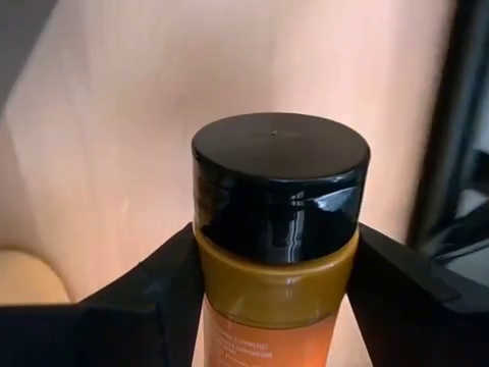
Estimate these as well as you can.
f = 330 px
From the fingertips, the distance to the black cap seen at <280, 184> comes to 0.044 m.
